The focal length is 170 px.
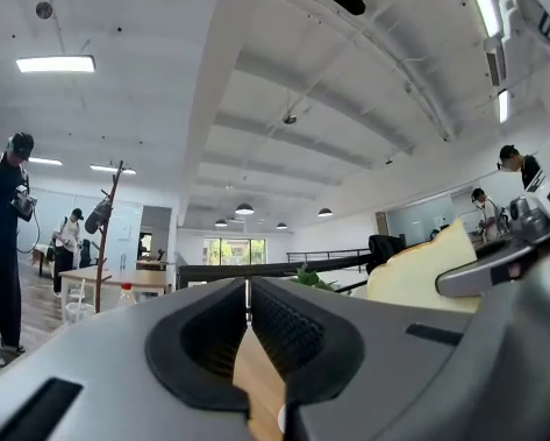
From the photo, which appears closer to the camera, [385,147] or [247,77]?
[247,77]

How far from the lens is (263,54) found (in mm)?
1825

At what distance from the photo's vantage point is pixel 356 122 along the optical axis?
139.99 inches

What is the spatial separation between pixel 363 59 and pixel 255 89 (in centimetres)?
183.7

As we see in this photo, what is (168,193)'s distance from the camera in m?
4.695

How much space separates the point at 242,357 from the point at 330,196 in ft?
22.316

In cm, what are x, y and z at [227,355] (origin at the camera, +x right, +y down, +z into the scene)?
(-2.3, 7.6, 8.5)

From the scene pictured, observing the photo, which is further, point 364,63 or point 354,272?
point 354,272

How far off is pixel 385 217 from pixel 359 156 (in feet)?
8.518

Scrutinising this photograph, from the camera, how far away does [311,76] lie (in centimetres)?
228.4

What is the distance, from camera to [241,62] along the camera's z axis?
6.039 feet

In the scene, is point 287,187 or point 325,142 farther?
point 287,187

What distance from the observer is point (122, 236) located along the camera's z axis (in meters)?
3.838

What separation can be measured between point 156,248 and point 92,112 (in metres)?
4.008

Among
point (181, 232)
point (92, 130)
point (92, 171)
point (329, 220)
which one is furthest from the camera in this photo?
point (329, 220)

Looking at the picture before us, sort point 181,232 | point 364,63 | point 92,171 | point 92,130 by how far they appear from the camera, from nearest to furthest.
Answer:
point 364,63 → point 92,130 → point 92,171 → point 181,232

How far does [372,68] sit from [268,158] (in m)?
3.356

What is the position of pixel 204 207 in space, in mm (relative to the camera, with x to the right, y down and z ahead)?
(-2620, -437, 6161)

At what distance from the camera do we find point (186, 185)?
2.662 meters

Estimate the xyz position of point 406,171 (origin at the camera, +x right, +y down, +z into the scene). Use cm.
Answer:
(432.7, -143.3, 504.1)

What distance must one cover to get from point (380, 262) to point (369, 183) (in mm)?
5456

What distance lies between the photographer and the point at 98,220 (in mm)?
844

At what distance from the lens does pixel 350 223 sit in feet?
20.665
